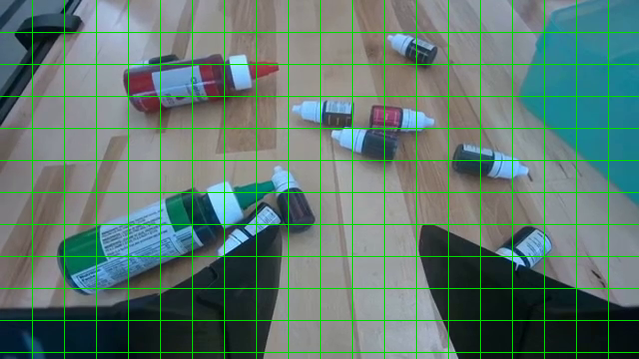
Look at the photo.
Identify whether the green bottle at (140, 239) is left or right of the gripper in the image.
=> Compared with the jaws, the green bottle at (140, 239) is off to the left.
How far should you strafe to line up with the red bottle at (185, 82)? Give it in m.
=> To be in line with the red bottle at (185, 82), the fingertips should slide 0.118 metres left.
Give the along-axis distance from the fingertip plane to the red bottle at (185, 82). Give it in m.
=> Depth-wise, along the approach, the red bottle at (185, 82) lies in front of the fingers by 0.172 metres.
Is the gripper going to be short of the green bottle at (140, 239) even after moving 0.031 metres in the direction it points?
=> Yes
